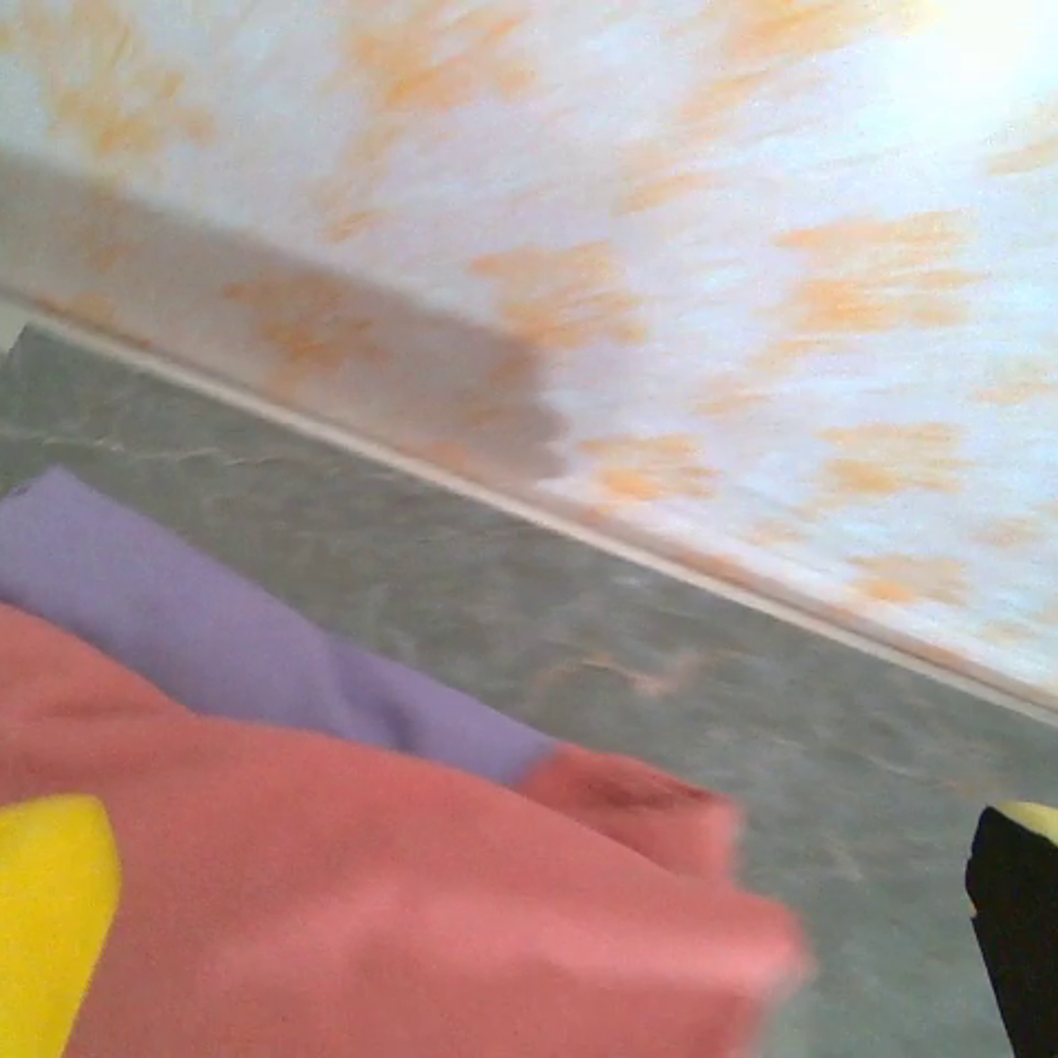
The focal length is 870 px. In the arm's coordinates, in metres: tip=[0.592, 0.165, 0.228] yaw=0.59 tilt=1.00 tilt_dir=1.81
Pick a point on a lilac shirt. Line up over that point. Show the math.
Lilac shirt: at (208, 640)
Spot straight below the gripper: (280, 906)
Error right in the picture ≈ -0.024 m
Error up in the picture ≈ 0.065 m
Picture right, in the arm's axes = (cos(yaw), sin(yaw)) = (cos(0.59), sin(0.59)) = (0.831, 0.556)
Picture up, in the arm's axes = (-sin(yaw), cos(yaw)) = (-0.556, 0.831)
Move = error right · picture right + error up · picture up = -0.024 · (0.831, 0.556) + 0.065 · (-0.556, 0.831) = (-0.056, 0.041) m
Goal = tip + move = (0.592, 0.165) + (-0.056, 0.041) = (0.536, 0.206) m
Length of the move = √((-0.056)² + 0.041²) = 0.069 m
Lined up already (within 0.02 m)? 0.069 ≥ 0.02, so no
